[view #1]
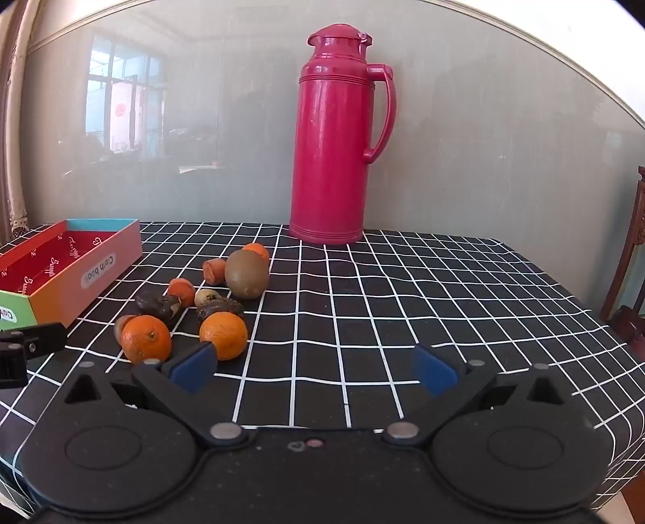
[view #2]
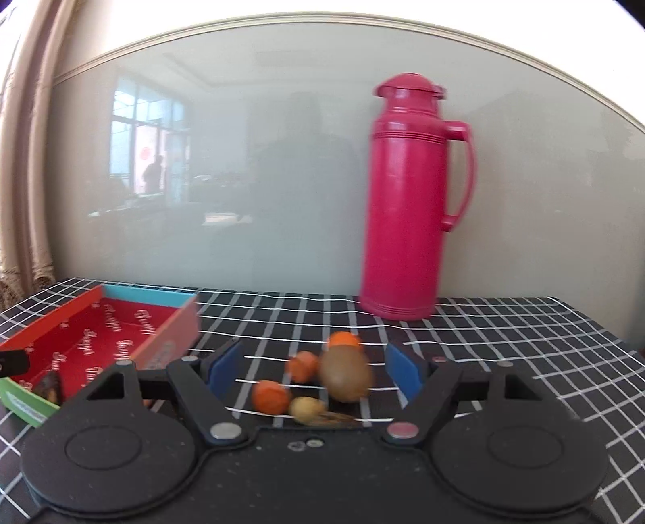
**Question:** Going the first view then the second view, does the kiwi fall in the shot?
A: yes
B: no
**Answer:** A: yes

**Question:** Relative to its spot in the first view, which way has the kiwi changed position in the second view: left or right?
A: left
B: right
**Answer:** B: right

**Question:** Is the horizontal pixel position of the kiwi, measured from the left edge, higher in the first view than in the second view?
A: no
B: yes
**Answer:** A: no

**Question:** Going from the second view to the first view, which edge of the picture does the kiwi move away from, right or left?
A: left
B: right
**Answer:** B: right

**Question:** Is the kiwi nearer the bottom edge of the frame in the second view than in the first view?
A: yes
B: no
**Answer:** A: yes

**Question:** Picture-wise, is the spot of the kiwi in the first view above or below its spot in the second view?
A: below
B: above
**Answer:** B: above

